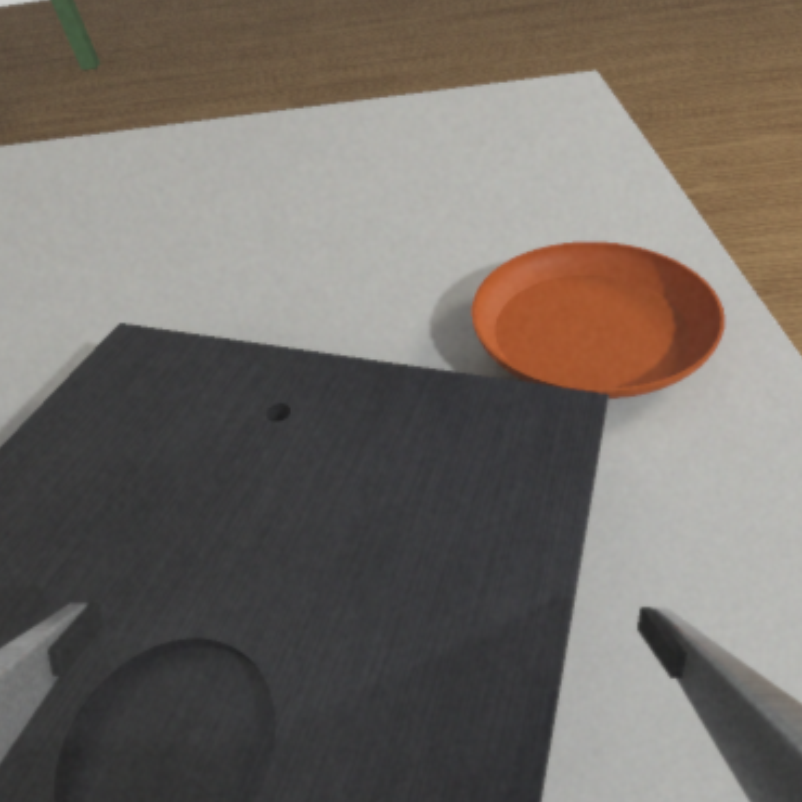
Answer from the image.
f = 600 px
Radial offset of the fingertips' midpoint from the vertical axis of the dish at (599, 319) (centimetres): 14.9
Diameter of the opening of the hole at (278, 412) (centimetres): 0.8
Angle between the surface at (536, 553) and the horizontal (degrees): 0
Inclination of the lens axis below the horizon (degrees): 44
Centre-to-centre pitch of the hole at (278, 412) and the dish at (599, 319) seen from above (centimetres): 12.0
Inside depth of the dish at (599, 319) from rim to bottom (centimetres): 1.0
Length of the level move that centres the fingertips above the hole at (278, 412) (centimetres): 8.4
